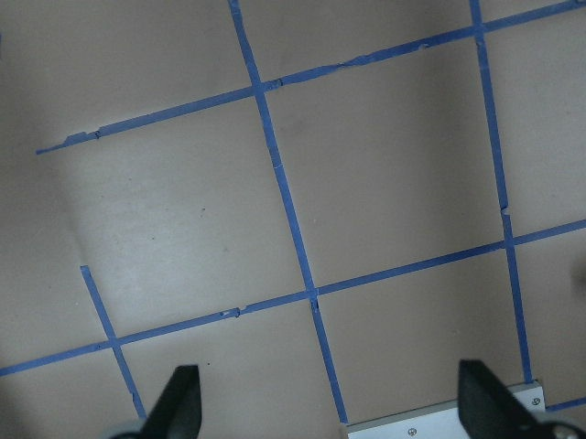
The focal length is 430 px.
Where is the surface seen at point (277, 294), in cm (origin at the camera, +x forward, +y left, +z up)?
(50.4, 2.0, -8.8)

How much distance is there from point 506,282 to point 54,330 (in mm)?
543

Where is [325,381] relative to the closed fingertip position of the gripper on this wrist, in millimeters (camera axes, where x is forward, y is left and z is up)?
(374, -27, -146)

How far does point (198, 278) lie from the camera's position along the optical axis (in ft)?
1.631

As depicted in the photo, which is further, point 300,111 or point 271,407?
point 271,407

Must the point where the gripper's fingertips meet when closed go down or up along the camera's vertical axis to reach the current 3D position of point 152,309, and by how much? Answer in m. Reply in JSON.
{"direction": "down", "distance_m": 0.049}

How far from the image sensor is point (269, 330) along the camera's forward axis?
515 mm

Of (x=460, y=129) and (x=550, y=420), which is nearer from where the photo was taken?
(x=460, y=129)

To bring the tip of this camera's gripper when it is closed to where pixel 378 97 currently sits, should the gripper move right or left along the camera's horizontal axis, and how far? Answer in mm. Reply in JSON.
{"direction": "right", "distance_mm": 77}

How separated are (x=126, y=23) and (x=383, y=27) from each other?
0.261 meters

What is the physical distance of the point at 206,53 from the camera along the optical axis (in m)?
0.439

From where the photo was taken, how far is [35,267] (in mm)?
490

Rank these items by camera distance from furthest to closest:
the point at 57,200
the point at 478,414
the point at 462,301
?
1. the point at 462,301
2. the point at 57,200
3. the point at 478,414

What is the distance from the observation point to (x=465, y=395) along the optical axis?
0.139m

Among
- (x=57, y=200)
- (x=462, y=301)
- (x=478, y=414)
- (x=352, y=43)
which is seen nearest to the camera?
(x=478, y=414)

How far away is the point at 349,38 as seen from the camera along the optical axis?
0.438 m

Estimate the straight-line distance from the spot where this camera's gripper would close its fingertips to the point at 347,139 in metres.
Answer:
0.339

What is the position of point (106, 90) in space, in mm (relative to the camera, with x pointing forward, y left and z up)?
(446, 197, 136)

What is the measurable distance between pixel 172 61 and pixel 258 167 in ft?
0.459

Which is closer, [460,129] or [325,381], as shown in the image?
[460,129]

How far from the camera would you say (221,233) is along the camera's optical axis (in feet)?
1.591

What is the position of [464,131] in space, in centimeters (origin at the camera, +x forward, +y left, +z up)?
(46.3, -18.5, 9.6)

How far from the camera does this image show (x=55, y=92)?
44.5cm

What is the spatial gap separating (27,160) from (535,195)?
1.852 ft

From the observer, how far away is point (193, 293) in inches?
19.73

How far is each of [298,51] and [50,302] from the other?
40.3 cm

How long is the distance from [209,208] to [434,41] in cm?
29.8
